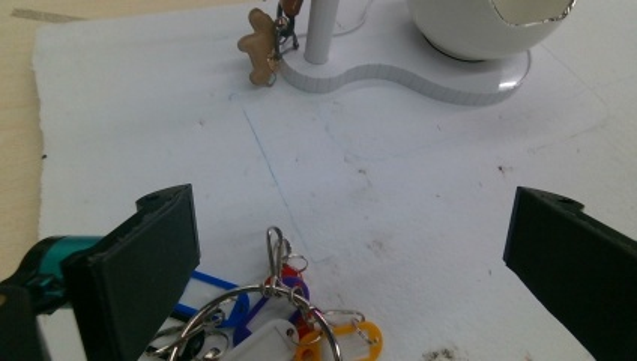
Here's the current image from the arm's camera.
**Where in the image can you see the white egg-shaped bowl?**
(489, 26)

**the spot at pixel (370, 321) further from lens than the spot at pixel (185, 130)**
nope

**Find the distance between the spot at pixel (164, 53) and the upright post at (319, 29).**
Around 129 mm.

**Is the spot at pixel (419, 217) out past 130 mm from the camera?**
yep

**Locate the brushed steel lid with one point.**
I can't see the brushed steel lid here.

**Give the pixel coordinates of the small brown bear charm.**
(259, 47)

